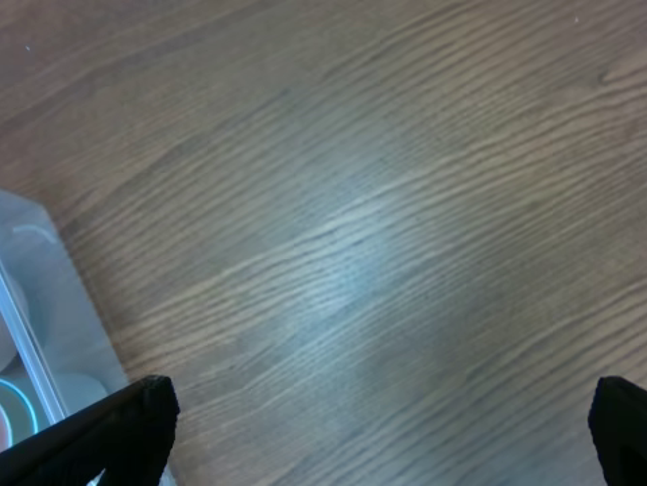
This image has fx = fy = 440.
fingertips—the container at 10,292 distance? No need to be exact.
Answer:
Approx. 29 cm.
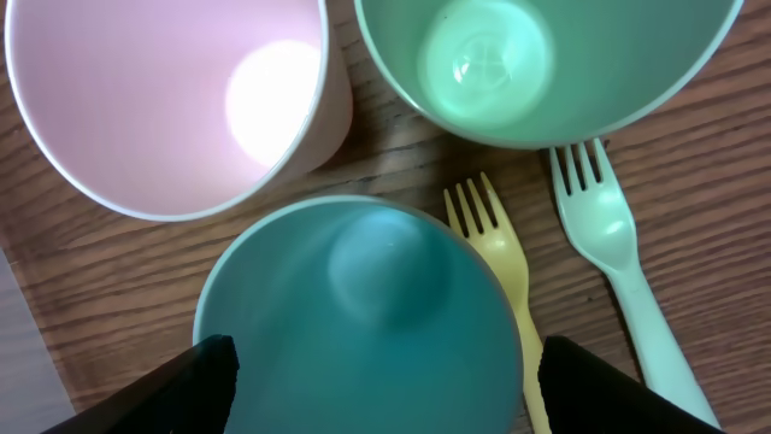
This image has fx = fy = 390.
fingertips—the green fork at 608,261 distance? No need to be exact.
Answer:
Approx. 11 cm.
